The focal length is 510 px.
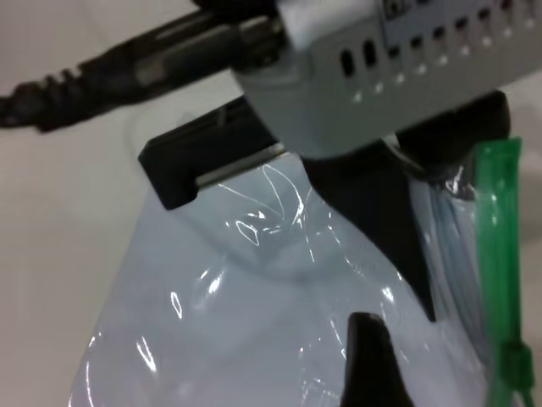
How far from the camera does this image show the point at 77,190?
1.007 feet

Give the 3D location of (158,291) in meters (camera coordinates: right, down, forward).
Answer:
(-0.057, 0.044, 0.273)

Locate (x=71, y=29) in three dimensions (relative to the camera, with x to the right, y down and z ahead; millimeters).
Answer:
(-131, -120, 349)

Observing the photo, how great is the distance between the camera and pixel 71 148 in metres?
0.318

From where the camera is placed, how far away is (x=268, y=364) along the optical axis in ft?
0.808

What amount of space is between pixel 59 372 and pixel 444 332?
0.195 m

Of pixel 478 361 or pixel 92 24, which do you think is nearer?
pixel 478 361

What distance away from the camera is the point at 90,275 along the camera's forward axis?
0.287 metres

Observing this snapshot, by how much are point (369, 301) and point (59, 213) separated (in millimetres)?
185

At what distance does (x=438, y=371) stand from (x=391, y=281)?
0.044 meters

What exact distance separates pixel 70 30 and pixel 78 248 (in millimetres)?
154

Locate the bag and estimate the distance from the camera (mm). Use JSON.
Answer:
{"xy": [246, 339], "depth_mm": 253}

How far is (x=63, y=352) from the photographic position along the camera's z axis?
0.908 ft

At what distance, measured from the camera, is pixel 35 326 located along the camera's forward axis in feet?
0.935

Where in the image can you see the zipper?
(498, 246)

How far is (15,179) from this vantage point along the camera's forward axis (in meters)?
0.321

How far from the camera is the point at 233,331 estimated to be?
0.256 metres

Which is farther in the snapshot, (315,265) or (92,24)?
(92,24)
